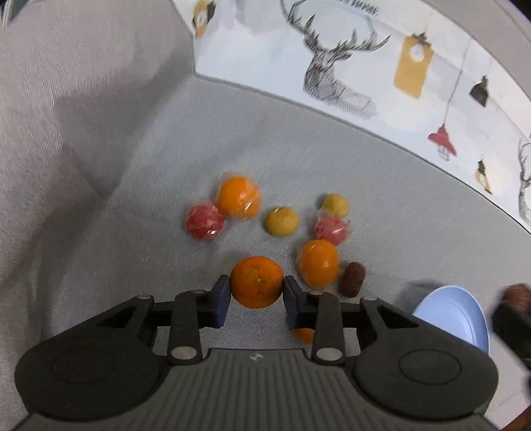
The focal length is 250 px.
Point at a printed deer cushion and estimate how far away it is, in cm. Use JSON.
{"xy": [332, 73], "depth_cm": 33.0}
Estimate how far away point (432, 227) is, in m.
0.27
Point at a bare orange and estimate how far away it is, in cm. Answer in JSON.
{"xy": [257, 285], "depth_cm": 13.9}
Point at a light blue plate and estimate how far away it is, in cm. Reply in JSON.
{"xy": [454, 315], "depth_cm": 21.9}
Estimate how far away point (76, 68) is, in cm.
10.7
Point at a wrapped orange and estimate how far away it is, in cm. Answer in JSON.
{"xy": [318, 262], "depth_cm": 19.9}
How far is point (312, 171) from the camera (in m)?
0.27
